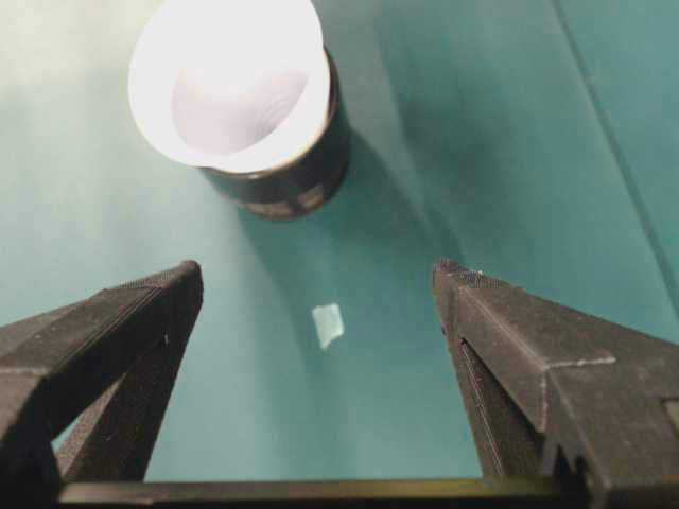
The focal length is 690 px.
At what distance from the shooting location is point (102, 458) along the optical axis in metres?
0.11

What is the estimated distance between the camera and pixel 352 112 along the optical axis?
1.124 ft

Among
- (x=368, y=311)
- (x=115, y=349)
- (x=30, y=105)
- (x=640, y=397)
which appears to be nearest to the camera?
(x=640, y=397)

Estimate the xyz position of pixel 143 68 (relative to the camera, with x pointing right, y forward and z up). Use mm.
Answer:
(-73, 262, 75)

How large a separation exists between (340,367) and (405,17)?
0.18 m

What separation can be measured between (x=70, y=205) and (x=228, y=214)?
82 millimetres

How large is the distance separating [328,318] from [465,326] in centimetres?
19.5

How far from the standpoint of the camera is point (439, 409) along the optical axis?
0.31 m

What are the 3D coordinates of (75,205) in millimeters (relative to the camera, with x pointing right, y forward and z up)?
(-130, 346, 30)

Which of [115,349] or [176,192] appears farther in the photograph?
[176,192]

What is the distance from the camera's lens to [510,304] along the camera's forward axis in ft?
0.38

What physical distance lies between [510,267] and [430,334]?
4.8 centimetres

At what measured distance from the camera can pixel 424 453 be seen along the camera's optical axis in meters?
0.30

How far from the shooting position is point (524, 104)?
33.4 cm

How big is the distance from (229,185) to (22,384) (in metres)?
0.20

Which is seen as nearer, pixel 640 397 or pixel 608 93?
pixel 640 397

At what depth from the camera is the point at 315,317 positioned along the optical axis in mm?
322

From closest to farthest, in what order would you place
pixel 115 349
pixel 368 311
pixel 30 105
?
pixel 115 349 < pixel 368 311 < pixel 30 105

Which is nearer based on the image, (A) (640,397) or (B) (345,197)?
(A) (640,397)

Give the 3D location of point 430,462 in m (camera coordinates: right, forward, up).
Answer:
(0.042, 0.302, -0.086)

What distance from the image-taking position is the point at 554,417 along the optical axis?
86mm

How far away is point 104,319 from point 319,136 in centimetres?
18.6

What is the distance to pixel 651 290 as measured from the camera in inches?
12.12
